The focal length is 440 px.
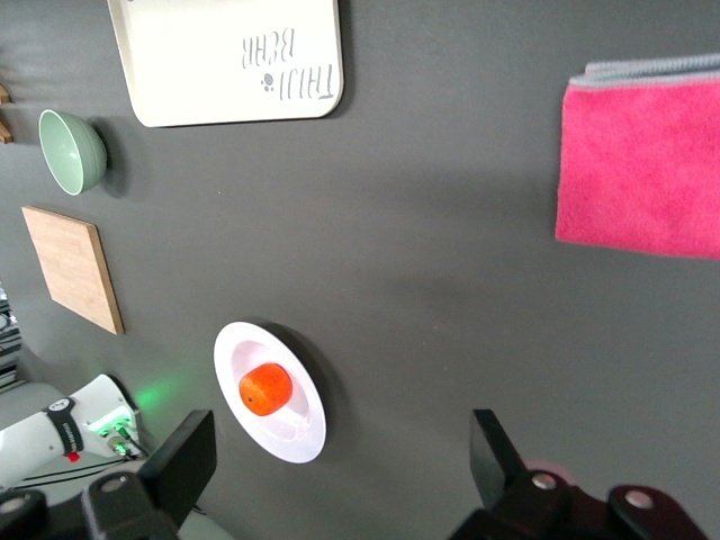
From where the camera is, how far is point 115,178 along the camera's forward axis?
0.735 metres

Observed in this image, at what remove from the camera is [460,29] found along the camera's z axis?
1.111 ft

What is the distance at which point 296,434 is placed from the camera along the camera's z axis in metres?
0.616

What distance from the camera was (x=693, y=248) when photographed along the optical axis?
284mm

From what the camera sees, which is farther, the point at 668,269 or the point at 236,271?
the point at 236,271

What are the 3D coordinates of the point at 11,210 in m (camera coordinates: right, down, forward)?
(-0.904, -0.155, 1.107)

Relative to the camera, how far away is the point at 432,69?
362mm

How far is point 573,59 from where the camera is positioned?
302mm

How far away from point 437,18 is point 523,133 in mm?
116

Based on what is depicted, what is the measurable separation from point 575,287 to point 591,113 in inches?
5.30

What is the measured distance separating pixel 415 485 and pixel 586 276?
0.345 m

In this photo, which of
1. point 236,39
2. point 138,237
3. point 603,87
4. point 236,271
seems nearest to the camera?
point 603,87

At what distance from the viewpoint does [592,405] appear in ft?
1.225

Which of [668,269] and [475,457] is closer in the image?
[475,457]

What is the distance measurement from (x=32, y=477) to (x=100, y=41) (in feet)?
3.264

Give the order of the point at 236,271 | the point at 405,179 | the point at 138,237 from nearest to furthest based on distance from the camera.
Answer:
1. the point at 405,179
2. the point at 236,271
3. the point at 138,237

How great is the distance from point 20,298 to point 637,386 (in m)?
1.601

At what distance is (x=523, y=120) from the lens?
0.333 meters

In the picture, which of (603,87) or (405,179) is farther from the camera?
(405,179)

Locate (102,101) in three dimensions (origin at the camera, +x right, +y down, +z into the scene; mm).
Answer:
(-412, -268, 680)

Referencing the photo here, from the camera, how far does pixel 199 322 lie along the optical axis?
724mm

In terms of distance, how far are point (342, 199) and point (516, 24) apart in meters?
0.225

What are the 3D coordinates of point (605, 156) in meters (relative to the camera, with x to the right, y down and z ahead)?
(0.165, -0.078, 0.296)
